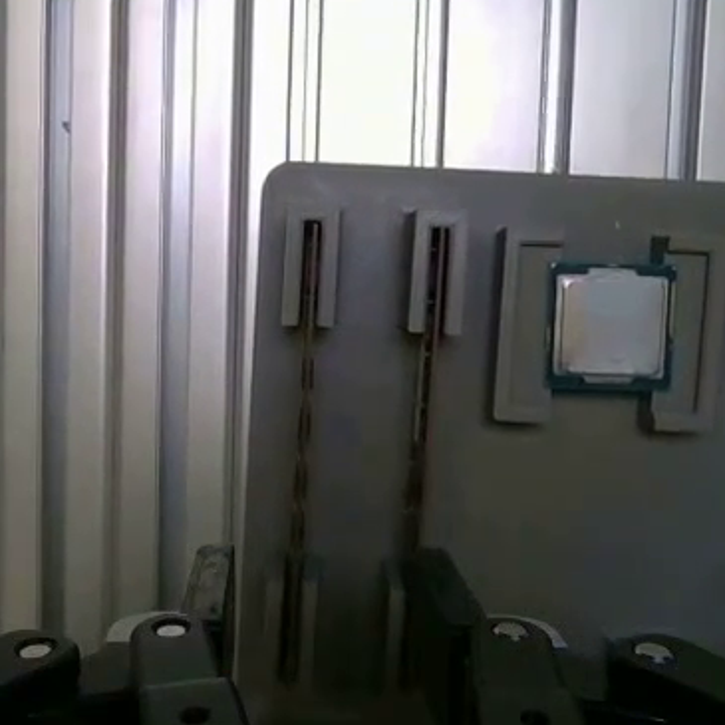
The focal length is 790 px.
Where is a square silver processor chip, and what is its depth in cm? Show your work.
Pixel: (612, 308)
Endpoints: (609, 382), (613, 267)
Size in the image = sqrt((613 - 609)^2 + (382 - 267)^2) = 115 px
Real size: about 3.4 cm
Distance from the camera = focal length * real size / size in the image = 790 * 3.4 / 115 = 23.4 cm
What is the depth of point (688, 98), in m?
0.24
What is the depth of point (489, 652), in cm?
10.2
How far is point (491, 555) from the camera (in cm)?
24.5
